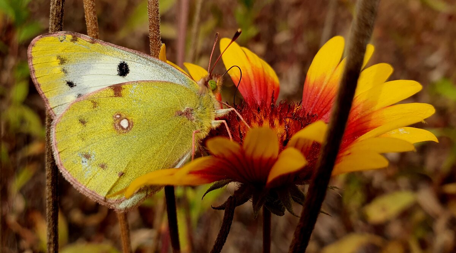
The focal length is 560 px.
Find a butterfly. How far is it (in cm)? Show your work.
Pixel: (119, 112)
Endpoints: (29, 68), (193, 148)
Apparent span = sqrt((193 - 29)**2 + (148 - 68)**2) = 182 px
Real span ~ 3.1 cm
Depth = focal length * real span / apparent span = 560 * 3.1 / 182 = 9.5 cm
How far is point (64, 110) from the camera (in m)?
0.092
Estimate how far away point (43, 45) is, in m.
0.091
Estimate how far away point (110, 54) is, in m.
0.097
